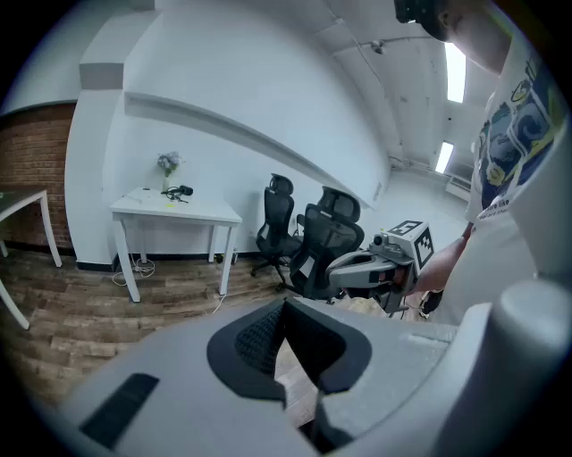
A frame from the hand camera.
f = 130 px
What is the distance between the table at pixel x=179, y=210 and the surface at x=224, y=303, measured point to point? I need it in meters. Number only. 0.89
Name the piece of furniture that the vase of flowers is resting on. a white table
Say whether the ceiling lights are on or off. The ceiling lights are on.
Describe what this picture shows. A wide-angle view of a white-walled room with a wood-look floor, white tables, two black office chairs, and a person at the right beside a gripper device with black-and-white markers.
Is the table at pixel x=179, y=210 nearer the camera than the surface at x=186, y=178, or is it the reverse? table at pixel x=179, y=210
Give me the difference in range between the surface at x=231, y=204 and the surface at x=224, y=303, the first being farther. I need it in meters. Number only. 0.36
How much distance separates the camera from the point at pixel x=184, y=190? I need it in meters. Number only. 1.00
